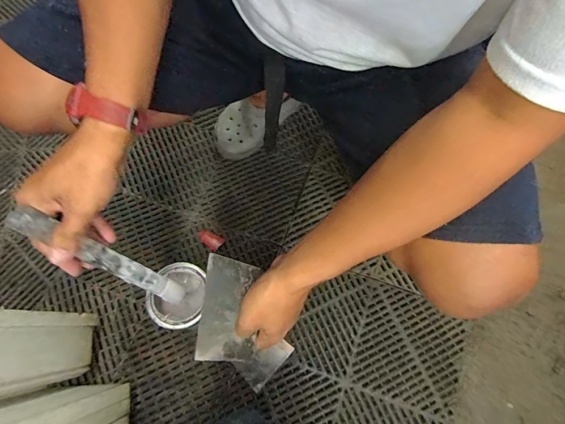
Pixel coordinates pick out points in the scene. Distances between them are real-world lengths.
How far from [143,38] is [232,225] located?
43.0 centimetres

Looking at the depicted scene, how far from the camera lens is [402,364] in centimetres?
61.4

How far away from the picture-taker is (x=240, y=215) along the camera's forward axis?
0.724 m

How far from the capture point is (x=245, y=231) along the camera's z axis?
71.0 cm

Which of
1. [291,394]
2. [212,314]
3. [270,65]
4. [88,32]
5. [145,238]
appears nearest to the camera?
[88,32]

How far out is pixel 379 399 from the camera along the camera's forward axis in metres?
0.602

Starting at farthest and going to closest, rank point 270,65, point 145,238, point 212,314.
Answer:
point 145,238 → point 212,314 → point 270,65

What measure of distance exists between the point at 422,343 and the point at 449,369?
63mm

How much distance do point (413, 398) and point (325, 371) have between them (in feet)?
0.546

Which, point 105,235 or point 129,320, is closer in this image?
point 105,235

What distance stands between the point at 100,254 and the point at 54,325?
206 millimetres

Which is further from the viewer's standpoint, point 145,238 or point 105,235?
point 145,238

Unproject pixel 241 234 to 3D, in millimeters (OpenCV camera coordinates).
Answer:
(-86, 48, 709)

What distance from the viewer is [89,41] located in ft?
1.076

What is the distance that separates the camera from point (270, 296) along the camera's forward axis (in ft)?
1.170

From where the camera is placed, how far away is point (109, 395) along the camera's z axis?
518 millimetres

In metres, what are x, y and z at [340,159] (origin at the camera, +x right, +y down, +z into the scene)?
(0.135, -0.119, 0.754)

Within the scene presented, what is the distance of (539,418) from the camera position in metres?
0.598

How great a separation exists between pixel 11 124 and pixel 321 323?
1.861 feet

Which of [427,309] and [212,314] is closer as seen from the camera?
[212,314]

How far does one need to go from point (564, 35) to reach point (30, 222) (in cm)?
44.2

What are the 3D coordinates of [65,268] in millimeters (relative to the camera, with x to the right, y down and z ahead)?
(-226, 59, 357)

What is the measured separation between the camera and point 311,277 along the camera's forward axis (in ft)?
1.107
